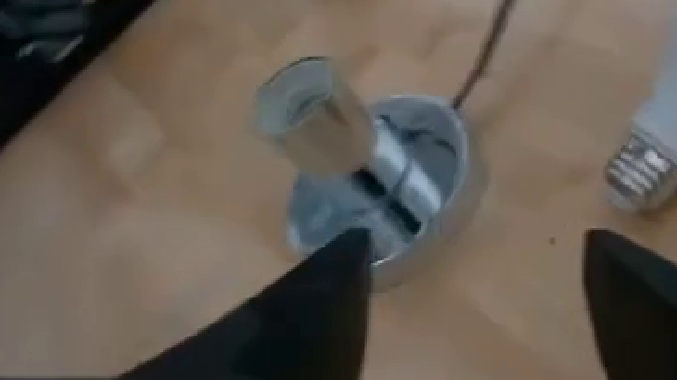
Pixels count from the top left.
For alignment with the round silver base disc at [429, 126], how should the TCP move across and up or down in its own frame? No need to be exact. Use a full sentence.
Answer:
To line the gripper up with the round silver base disc at [429, 126] in its own frame, it should move 1 cm to the left and 4 cm down.
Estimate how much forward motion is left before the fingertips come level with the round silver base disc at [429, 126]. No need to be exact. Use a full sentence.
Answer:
The along-axis distance from the fingertips to the round silver base disc at [429, 126] works out to 18 cm.
